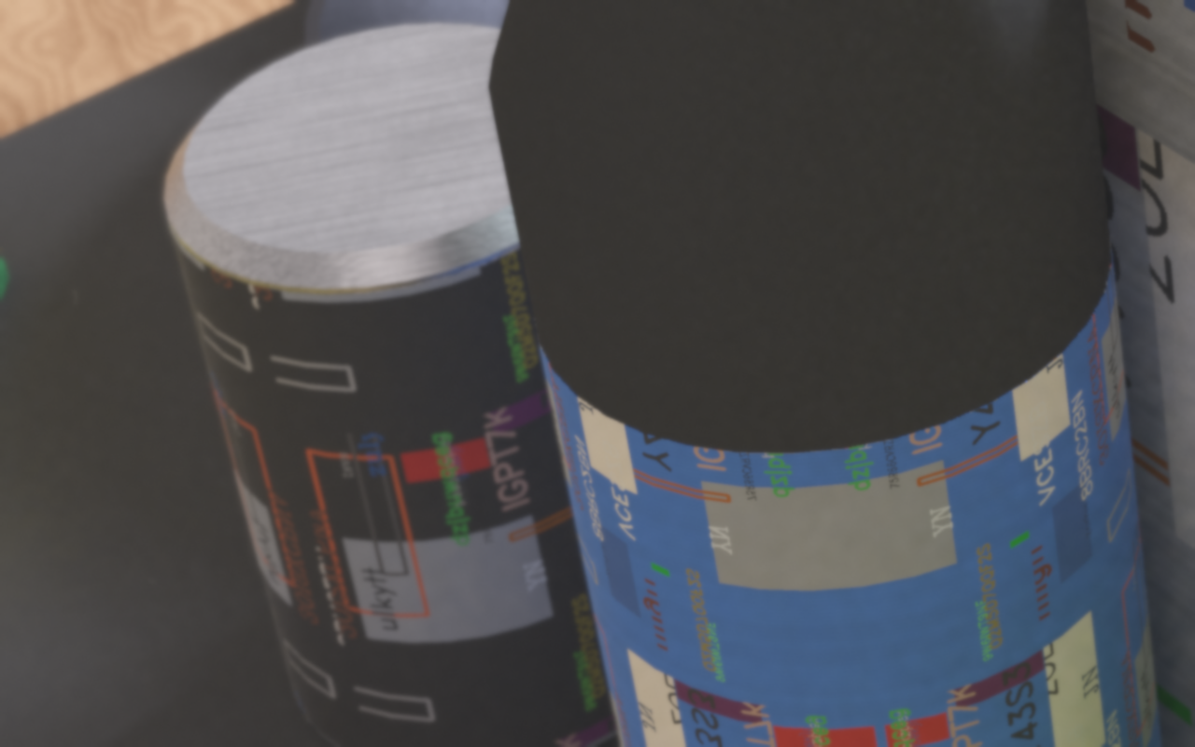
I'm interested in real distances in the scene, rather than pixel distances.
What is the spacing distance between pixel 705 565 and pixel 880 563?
0.075ft

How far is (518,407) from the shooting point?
25.39 inches

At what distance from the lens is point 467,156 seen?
2.114 ft

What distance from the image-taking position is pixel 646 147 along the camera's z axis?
48.5 cm

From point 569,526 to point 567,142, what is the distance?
177mm

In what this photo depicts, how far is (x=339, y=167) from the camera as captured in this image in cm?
64.8

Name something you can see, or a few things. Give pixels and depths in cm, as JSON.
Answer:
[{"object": "can", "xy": [389, 396], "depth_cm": 63.9}]

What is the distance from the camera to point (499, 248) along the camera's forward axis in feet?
2.063

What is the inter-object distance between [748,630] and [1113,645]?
54 millimetres

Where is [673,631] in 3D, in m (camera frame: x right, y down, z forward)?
(0.010, 0.034, 0.532)

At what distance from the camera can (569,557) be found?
2.183 ft

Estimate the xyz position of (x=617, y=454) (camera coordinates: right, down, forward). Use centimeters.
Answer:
(0.3, 1.0, 51.8)

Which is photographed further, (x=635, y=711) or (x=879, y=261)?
(x=635, y=711)

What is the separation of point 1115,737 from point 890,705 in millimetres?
41

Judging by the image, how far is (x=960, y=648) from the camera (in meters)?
0.524

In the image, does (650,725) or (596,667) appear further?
(596,667)

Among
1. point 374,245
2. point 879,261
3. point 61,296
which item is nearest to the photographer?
point 879,261

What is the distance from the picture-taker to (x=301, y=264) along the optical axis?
0.630 m
